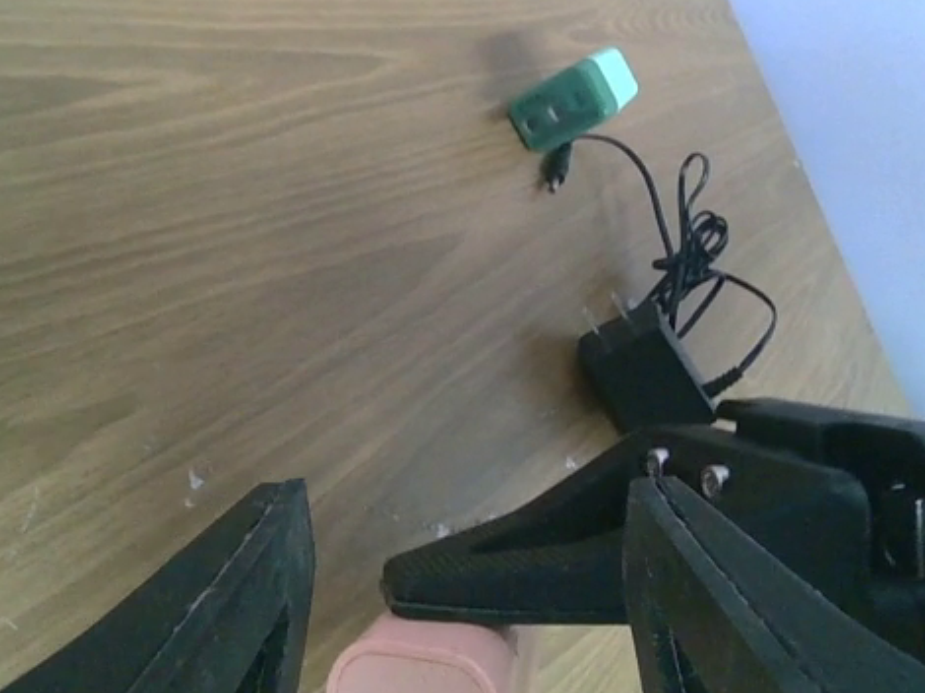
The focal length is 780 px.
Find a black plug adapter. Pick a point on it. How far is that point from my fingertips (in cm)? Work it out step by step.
Where the fingertips would meet: pixel (467, 527), depth ≈ 9.5 cm
Black plug adapter: pixel (642, 375), depth ≈ 29.8 cm
Forward = object depth − fingertip depth = 29.8 − 9.5 = 20.3 cm
Right of the fingertips ≈ 6.9 cm
Down from the fingertips ≈ 1.4 cm
Distance = √(forward² + right² + down²) = √(20.3² + 6.9² + 1.4²) = 21.5 cm
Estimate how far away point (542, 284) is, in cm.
31.4
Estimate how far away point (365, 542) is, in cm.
21.4
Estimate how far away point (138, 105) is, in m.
0.20
